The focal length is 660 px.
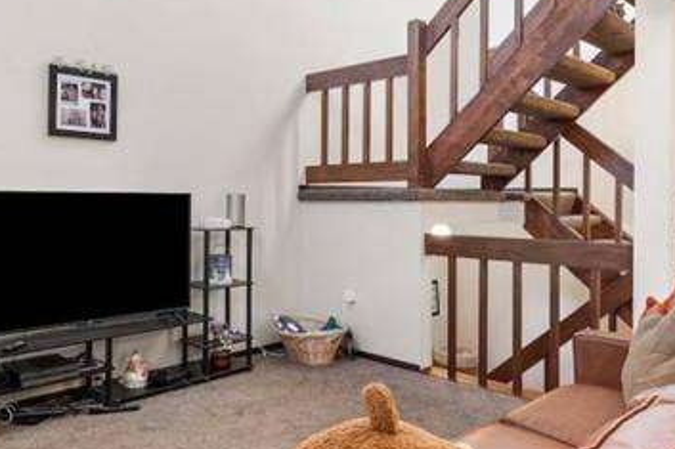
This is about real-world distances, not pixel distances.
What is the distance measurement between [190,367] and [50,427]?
0.97 metres

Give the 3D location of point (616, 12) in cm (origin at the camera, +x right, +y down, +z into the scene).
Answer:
(157, -121, 376)

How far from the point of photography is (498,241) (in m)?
3.72

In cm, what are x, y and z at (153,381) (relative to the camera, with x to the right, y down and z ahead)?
(-103, 87, 364)

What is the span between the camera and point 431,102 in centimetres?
612

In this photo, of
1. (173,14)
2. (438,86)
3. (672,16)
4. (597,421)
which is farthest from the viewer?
(438,86)

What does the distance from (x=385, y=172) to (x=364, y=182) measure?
0.30 meters

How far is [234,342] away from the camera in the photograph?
163 inches

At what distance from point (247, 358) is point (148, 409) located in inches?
33.6

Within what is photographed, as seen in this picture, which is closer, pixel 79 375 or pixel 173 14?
pixel 79 375

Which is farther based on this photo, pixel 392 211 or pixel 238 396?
pixel 392 211

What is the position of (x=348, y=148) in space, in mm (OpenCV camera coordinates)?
(68, -575, 4847)

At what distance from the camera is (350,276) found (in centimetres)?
437

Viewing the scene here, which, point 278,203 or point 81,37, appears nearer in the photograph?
point 81,37

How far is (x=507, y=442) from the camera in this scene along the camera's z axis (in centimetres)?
196

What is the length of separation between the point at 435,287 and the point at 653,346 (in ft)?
7.12

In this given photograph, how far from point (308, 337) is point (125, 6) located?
88.8 inches

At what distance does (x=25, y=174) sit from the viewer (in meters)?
3.31

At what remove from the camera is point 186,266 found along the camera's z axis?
3.71 metres

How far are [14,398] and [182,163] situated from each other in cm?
161

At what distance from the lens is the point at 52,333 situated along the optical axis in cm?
315

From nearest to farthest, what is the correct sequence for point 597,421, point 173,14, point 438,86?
point 597,421 → point 173,14 → point 438,86

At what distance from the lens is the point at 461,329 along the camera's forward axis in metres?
5.68
